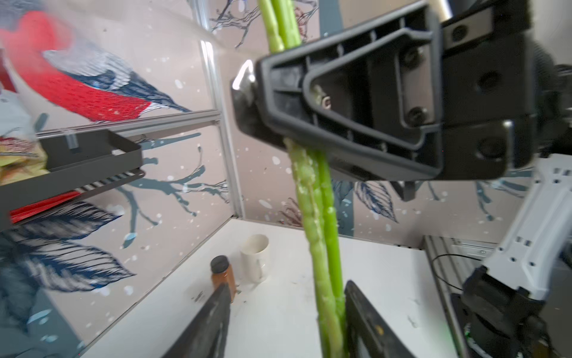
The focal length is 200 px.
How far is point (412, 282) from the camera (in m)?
0.506
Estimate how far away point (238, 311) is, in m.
0.480
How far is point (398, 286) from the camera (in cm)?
50.0
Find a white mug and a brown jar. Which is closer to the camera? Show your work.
White mug: pixel (251, 245), depth ~ 57.2 cm
Brown jar: pixel (221, 267), depth ~ 47.4 cm
Depths: 47.4 < 57.2
Closer to the camera: brown jar
